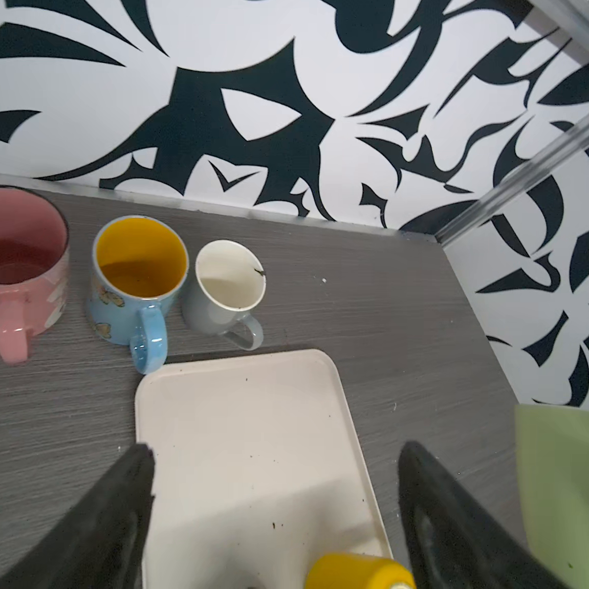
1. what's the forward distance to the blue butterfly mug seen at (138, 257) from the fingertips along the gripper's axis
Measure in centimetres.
26.4 cm.
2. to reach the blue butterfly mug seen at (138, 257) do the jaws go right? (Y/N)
N.
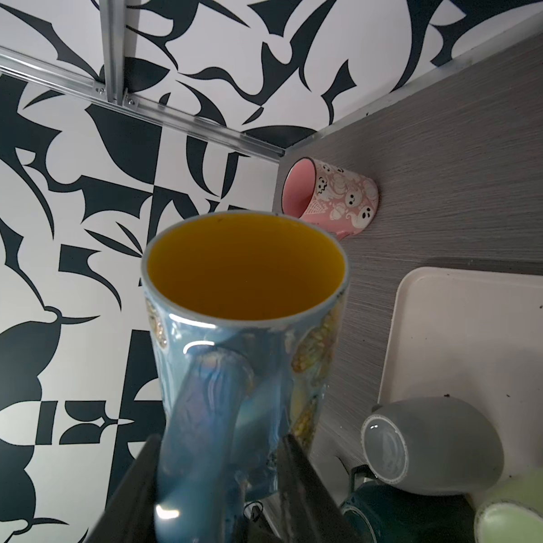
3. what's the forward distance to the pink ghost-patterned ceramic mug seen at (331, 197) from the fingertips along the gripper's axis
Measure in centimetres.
35.0 cm.
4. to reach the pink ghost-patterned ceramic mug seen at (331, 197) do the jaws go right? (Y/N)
Y.
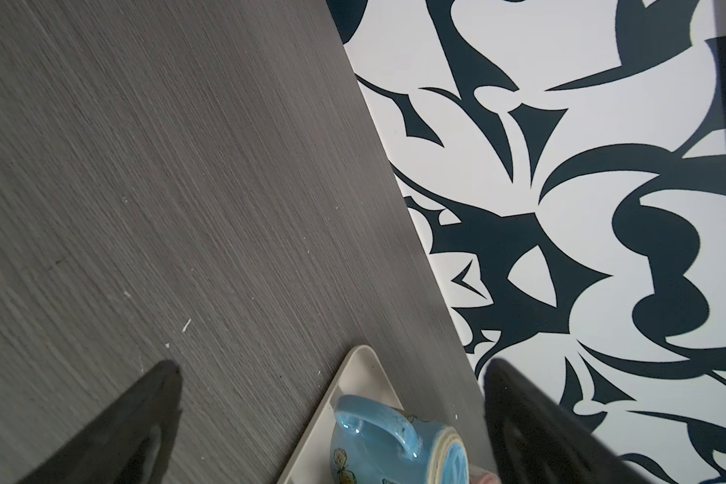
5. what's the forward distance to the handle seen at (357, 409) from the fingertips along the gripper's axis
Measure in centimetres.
12.9 cm.
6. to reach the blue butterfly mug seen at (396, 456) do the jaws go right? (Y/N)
Y.
